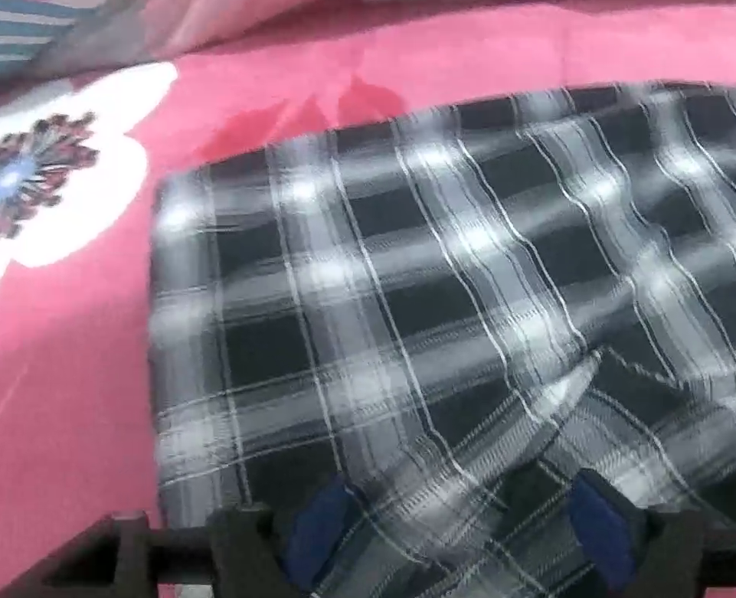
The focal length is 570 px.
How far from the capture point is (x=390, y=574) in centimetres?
15.9

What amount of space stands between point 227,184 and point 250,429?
133mm

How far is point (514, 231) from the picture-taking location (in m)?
0.246

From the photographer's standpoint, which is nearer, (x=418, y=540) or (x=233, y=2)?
(x=418, y=540)

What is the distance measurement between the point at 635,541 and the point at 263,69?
1.220 ft

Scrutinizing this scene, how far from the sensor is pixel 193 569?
3.47 inches

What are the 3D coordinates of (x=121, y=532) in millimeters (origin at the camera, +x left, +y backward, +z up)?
(44, -86, -39)

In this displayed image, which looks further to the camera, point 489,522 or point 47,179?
point 47,179

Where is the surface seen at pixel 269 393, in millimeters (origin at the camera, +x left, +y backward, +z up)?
(37, -209, -35)

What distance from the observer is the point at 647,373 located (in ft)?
0.647

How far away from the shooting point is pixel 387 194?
26.6 cm

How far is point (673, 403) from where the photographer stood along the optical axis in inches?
7.03

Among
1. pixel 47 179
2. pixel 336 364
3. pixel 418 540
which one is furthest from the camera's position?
pixel 47 179

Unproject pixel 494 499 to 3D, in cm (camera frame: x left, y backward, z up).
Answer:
(-3.9, -17.1, -6.4)

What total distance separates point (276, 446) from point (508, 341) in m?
0.096

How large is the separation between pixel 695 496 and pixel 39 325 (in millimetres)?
301

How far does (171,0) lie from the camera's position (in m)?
0.366

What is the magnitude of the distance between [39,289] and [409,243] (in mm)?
202

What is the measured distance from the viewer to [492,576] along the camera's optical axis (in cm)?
15.5

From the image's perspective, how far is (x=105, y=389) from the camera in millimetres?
233

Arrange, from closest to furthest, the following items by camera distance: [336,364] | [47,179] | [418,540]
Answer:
[418,540]
[336,364]
[47,179]

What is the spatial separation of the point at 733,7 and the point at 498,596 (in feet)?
1.735

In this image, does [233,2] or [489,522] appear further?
[233,2]
